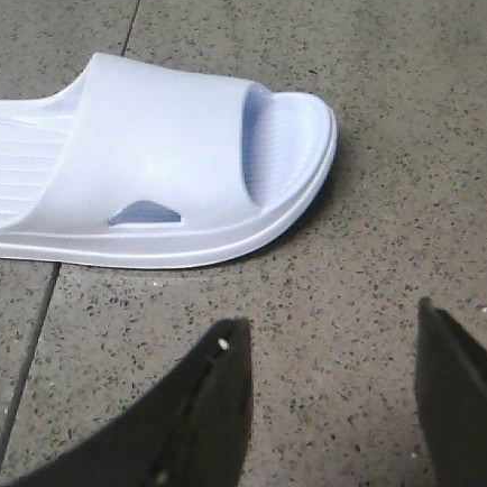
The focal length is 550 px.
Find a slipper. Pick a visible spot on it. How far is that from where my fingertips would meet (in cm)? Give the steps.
Where the fingertips would meet: pixel (334, 356), depth ≈ 11.7 cm
Slipper: pixel (148, 166), depth ≈ 24.6 cm
Forward = object depth - fingertip depth = 24.6 - 11.7 = 12.9 cm
Right of the fingertips ≈ -7.9 cm
Down from the fingertips ≈ -4.9 cm
Total distance = sqrt(forward^2 + right^2 + down^2) = sqrt(12.9^2 + (-7.9)^2 + (-4.9)^2) = 15.9 cm
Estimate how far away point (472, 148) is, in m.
0.315
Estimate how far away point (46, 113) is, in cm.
29.6
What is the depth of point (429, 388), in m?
0.103
